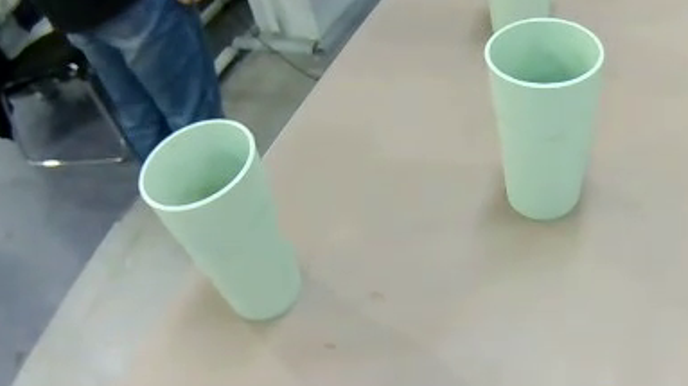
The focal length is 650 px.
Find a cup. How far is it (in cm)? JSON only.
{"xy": [216, 230], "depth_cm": 43.6}
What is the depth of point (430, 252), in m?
0.566
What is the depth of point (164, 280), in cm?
183.0
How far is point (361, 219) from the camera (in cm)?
60.0
